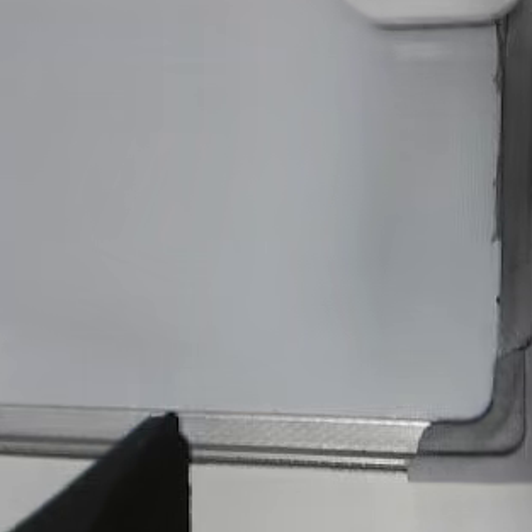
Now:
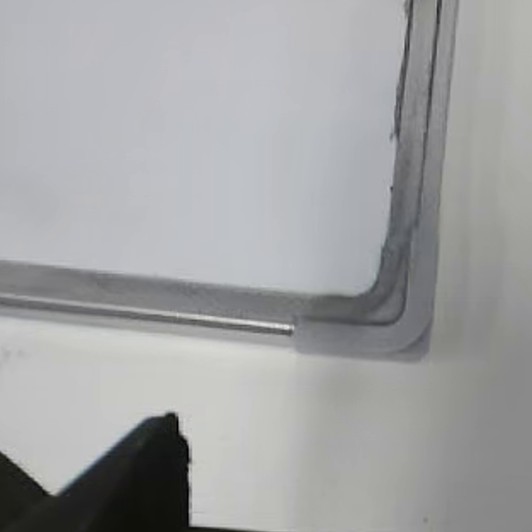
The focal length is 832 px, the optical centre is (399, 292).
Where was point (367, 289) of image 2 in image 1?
[483, 411]
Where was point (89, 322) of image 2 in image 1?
[209, 462]
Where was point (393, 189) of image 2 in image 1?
[501, 301]
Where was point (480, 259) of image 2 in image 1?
out of view
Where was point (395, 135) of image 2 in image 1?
[497, 237]
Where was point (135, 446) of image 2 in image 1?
on the gripper
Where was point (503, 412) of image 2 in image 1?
out of view
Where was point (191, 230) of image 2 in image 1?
[295, 363]
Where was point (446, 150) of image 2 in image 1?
out of view
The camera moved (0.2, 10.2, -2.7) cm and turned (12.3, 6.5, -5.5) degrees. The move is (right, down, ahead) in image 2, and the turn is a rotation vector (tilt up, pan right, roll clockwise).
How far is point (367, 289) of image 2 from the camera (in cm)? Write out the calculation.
In image 1: (483, 411)
Lens distortion: small
Corrected for the turn = (483, 411) rotated by (-12.3, -6.5, 5.5) degrees = (369, 604)
Parallax in y = 604 - 289 = 315 px
Pixels from centre = 604 - 292 = 312 px
Depth = (focal length · move down - pixels from centre · move ahead) / parallax = (832 · 10.2 - 312 · (-2.7)) / 315 = (8486.4 - (-842.4)) / 315 = 9328.8 / 315 = 29.6 cm
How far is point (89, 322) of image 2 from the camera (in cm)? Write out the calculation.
In image 1: (209, 462)
Lens distortion: small
Corrected for the turn = (209, 462) rotated by (-12.3, -6.5, 5.5) degrees = (63, 643)
Parallax in y = 643 - 322 = 321 px
Pixels from centre = 643 - 292 = 351 px
Depth = (focal length · move down - pixels from centre · move ahead) / parallax = (832 · 10.2 - 351 · (-2.7)) / 321 = (8486.4 - (-947.7)) / 321 = 9434.1 / 321 = 29.4 cm
